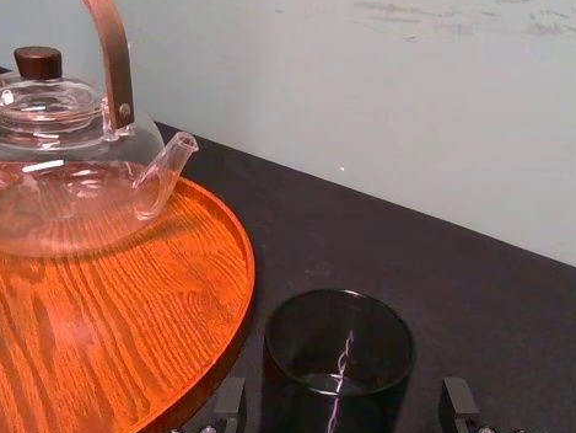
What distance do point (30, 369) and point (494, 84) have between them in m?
0.360

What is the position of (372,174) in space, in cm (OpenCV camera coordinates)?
(8.0, -4.0, 45.6)

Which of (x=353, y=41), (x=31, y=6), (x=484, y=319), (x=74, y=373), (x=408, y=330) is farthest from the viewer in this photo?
(x=31, y=6)

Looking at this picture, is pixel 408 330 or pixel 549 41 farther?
pixel 549 41

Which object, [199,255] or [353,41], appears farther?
[353,41]

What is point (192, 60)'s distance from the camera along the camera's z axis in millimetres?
533

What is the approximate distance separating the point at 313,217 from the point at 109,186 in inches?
6.48

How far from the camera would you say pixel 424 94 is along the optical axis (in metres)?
0.402

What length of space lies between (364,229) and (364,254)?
3.7 centimetres

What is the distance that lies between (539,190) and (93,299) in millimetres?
334

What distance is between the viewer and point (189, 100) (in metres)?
0.556

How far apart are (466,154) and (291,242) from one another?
0.541ft

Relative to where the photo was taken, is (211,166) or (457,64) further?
(211,166)

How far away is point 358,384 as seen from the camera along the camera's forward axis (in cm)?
24.6

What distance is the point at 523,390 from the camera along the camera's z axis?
25.1 cm

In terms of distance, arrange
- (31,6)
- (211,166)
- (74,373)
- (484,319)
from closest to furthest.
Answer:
(74,373)
(484,319)
(211,166)
(31,6)

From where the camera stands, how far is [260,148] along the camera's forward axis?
1.715 feet

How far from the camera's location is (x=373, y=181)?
458mm

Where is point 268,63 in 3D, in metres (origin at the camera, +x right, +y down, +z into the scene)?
(-0.018, -0.147, 0.480)

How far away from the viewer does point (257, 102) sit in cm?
50.3

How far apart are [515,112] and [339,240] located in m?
0.168

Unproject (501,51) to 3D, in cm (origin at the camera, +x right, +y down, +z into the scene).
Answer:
(16.0, -12.4, 35.8)

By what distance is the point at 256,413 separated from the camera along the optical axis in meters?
0.232
